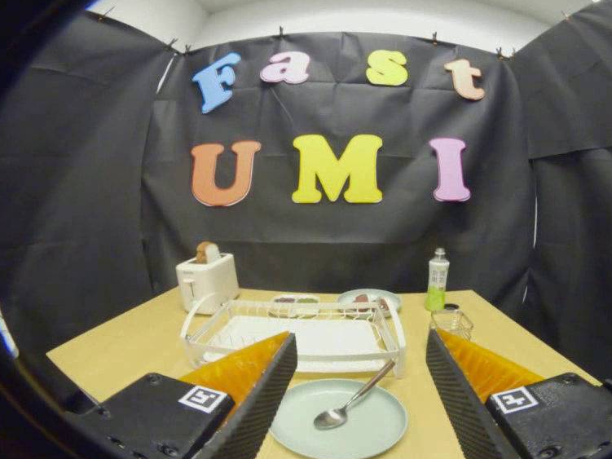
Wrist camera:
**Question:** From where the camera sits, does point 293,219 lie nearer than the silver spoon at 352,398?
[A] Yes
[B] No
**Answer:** B

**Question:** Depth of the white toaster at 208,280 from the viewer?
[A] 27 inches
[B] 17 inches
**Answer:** A

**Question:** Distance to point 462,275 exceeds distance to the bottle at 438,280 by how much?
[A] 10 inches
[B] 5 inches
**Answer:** A

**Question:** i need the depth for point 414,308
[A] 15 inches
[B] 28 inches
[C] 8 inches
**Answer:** B

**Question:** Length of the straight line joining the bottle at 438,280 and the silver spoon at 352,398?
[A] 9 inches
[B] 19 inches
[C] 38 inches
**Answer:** B

